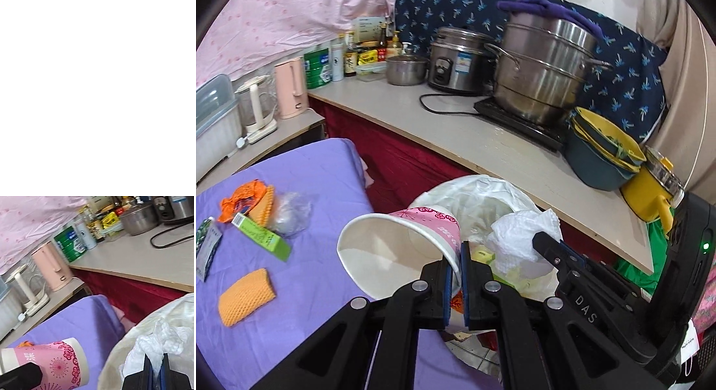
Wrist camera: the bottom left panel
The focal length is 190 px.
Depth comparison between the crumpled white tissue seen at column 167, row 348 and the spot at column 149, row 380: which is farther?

The crumpled white tissue seen at column 167, row 348

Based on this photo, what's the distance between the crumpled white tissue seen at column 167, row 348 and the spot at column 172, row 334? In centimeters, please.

1.1 cm

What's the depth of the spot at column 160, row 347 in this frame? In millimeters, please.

114 mm

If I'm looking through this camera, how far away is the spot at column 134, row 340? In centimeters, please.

30.4 cm

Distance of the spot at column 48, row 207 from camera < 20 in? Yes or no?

No

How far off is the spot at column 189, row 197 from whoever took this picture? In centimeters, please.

55.9 cm

